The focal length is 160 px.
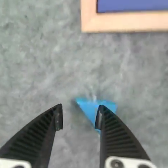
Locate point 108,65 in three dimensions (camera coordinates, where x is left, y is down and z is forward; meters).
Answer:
(-0.019, -0.014, 0.127)

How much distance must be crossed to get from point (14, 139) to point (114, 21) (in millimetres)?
93

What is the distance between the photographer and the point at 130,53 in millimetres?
123

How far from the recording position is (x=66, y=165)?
18.6cm

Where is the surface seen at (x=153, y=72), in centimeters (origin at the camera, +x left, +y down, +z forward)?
(-5.3, -0.9, 13.2)

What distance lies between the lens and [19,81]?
131 millimetres

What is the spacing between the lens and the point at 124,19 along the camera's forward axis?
0.350ft

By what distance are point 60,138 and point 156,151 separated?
0.099 meters

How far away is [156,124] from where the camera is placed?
157mm

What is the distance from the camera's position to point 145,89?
5.46 inches

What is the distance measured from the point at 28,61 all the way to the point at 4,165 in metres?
0.076

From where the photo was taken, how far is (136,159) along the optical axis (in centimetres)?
7.7

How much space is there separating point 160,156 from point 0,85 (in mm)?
172

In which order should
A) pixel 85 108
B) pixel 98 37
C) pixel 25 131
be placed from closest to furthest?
pixel 25 131 → pixel 98 37 → pixel 85 108

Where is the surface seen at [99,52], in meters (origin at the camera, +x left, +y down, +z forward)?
(-0.011, -0.023, 0.121)

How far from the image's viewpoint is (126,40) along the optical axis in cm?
11.7

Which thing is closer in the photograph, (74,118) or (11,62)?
(11,62)

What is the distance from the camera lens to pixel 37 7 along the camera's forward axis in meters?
0.105

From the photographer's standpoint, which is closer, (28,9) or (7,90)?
(28,9)

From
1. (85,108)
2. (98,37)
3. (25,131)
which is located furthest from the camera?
(85,108)

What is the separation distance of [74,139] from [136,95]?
0.240 feet

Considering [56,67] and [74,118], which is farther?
[74,118]

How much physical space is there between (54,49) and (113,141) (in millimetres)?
73
